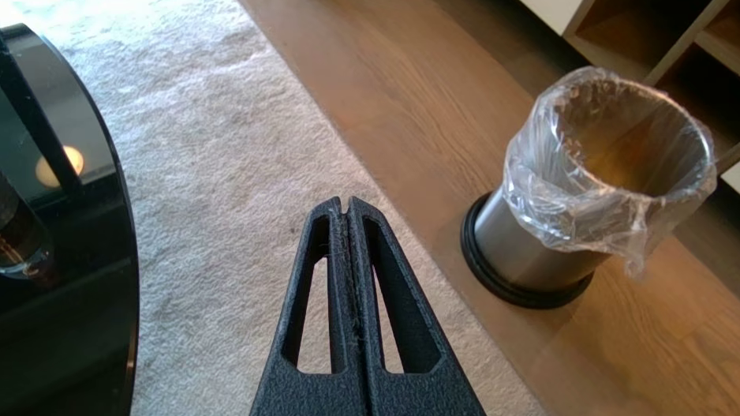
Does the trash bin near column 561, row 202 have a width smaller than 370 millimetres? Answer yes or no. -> Yes
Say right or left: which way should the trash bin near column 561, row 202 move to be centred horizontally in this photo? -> Left
